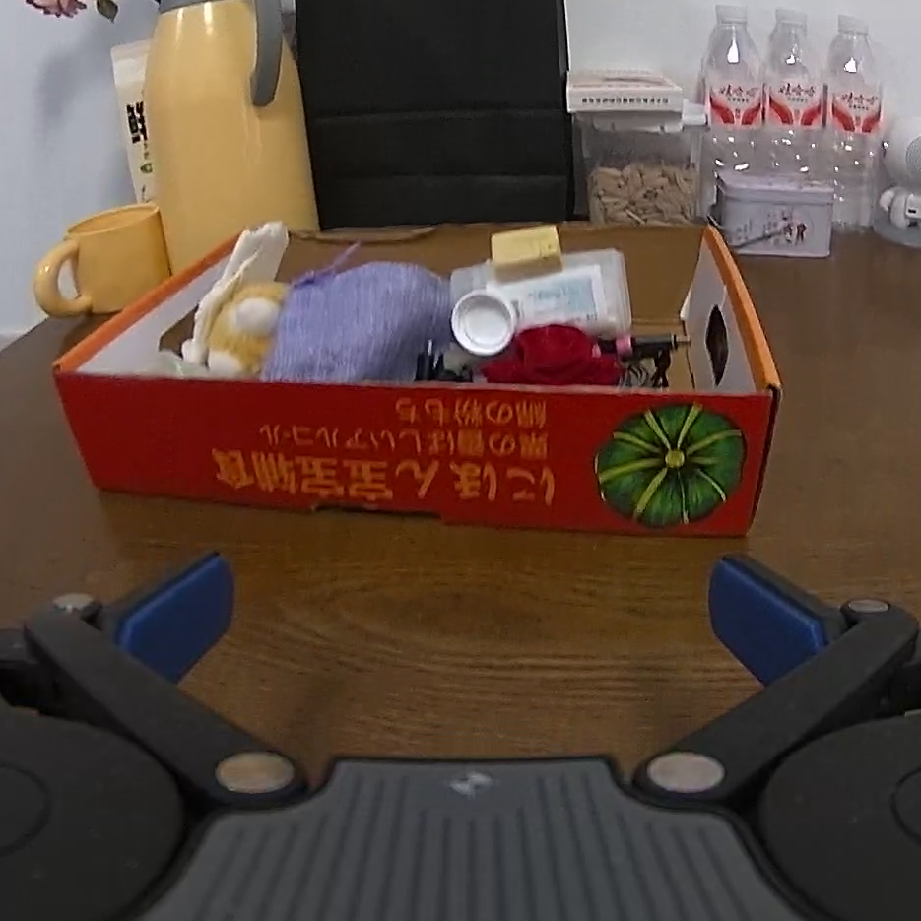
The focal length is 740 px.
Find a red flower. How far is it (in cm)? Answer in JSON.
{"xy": [546, 356], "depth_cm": 31.5}
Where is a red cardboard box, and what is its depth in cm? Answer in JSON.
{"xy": [583, 458], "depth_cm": 28.0}
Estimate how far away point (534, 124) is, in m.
0.62
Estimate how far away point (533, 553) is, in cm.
29.2
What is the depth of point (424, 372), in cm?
35.3
